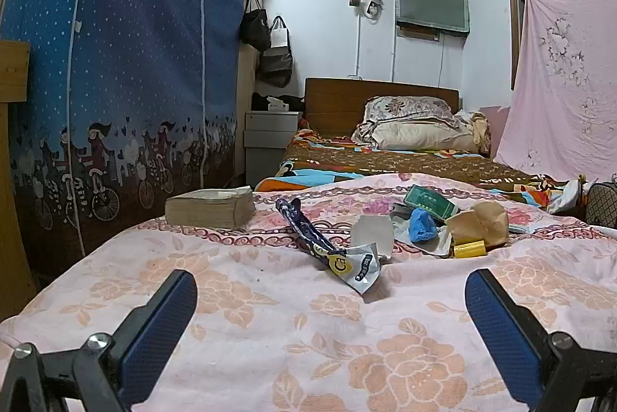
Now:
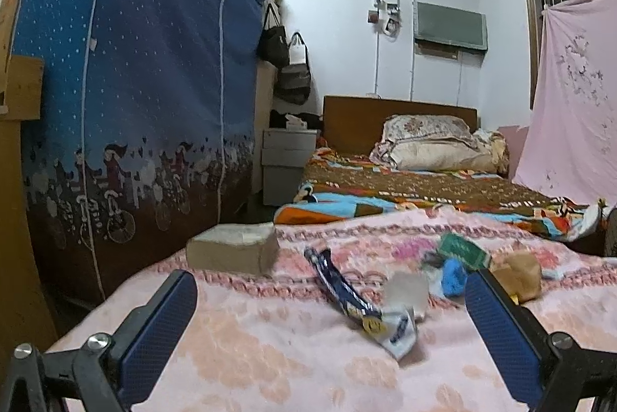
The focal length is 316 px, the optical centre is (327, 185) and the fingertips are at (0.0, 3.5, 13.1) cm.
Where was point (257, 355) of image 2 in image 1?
[225, 290]
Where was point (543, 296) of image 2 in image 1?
[512, 243]
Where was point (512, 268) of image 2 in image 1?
[478, 215]
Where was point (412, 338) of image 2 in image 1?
[376, 274]
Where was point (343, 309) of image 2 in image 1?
[310, 250]
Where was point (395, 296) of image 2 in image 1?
[361, 237]
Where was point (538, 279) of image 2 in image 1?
[505, 227]
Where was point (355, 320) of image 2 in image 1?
[321, 260]
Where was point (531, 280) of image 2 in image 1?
[498, 228]
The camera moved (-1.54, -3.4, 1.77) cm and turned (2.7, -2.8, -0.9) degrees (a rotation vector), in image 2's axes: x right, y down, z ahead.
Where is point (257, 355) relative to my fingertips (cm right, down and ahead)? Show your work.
In image 1: (225, 290)
Lens distortion: too large to triangulate
Depth by eye ~ 18.9 cm
Right of the camera ~ -4.8 cm
Down from the camera ~ 11.7 cm
Offset = (right, down, depth) - fingertips = (-4.8, 11.7, 18.9) - (0.0, 3.5, 13.1) = (-4.8, 8.2, 5.8) cm
Is that point where the fingertips would close? no
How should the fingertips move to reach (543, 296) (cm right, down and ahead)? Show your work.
In image 1: (512, 243)
Lens distortion: too large to triangulate
Depth by eye ~ 23.5 cm
Right of the camera ~ 20.7 cm
Down from the camera ~ 10.6 cm
Offset = (right, down, depth) - fingertips = (20.7, 10.6, 23.5) - (0.0, 3.5, 13.1) = (20.7, 7.1, 10.4) cm
Is that point where the fingertips would close? no
